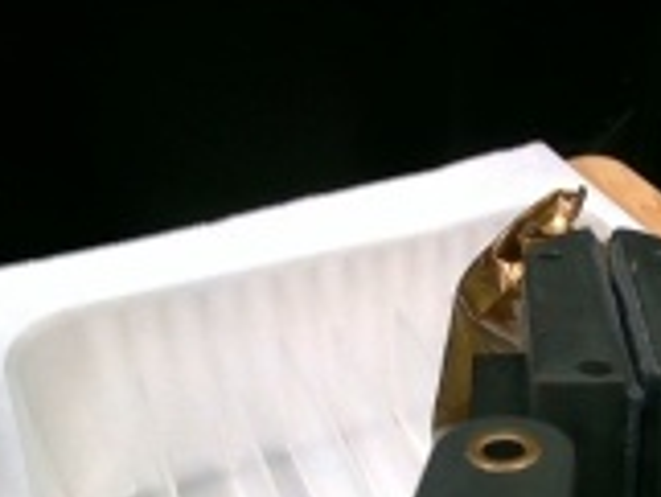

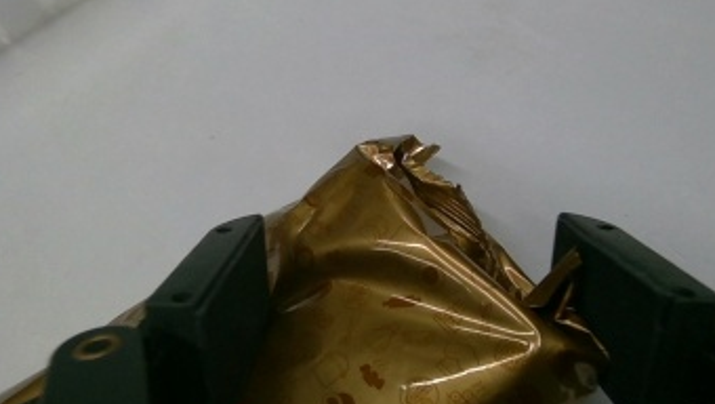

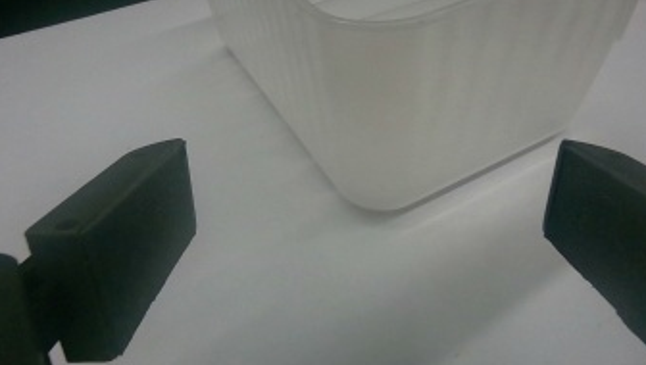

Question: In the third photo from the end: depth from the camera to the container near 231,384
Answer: 37.7 cm.

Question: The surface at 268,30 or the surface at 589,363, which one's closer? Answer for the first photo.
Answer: The surface at 589,363.

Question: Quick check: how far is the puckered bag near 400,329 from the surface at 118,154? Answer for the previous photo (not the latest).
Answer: 13.4 cm.

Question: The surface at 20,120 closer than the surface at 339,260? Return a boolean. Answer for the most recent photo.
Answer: False

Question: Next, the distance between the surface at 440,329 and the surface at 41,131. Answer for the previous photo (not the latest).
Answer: 17.7 cm.

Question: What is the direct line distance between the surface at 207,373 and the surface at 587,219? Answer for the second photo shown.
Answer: 7.4 cm.

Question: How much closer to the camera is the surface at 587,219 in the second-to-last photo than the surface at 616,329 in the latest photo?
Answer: 4.9 cm.

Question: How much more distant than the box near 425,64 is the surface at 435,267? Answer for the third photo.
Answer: 3.8 cm.

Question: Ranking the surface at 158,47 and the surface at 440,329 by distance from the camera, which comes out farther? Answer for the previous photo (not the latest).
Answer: The surface at 158,47.

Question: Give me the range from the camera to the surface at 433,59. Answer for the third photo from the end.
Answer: 145.8 cm.

